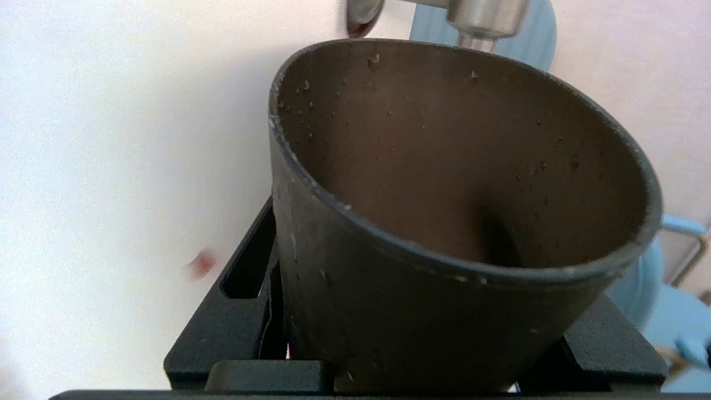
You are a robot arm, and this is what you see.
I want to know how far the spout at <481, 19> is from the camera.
0.131 m from the camera.

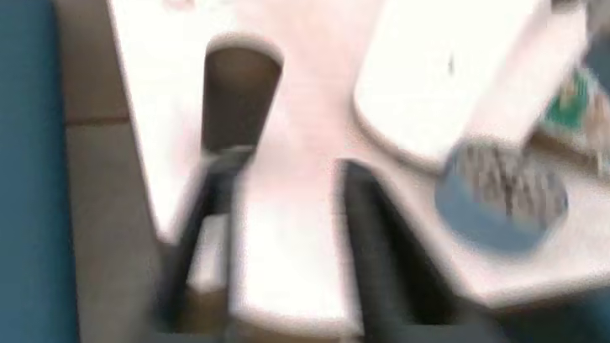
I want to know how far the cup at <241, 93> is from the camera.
0.506 m from the camera.

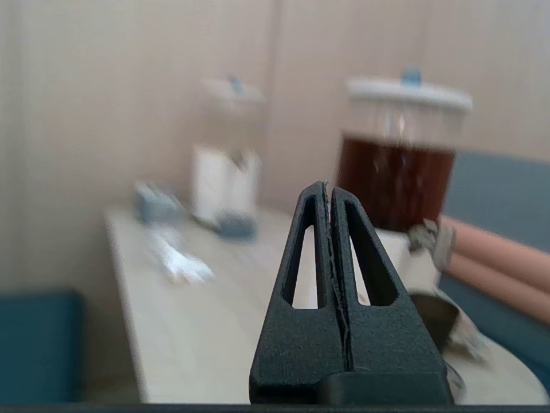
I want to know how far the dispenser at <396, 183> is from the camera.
0.557 m from the camera.

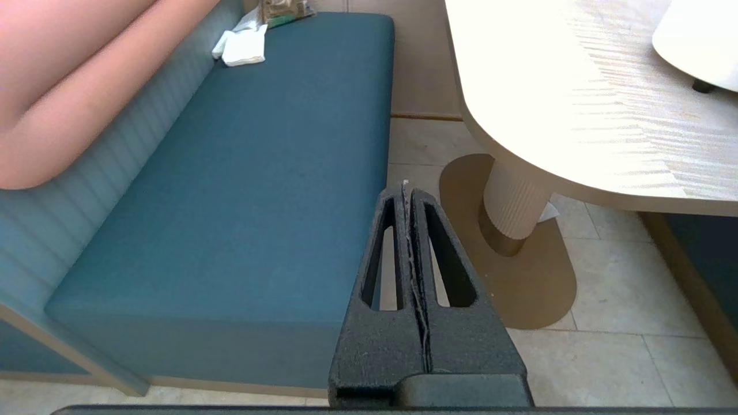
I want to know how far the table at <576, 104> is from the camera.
0.436 m from the camera.

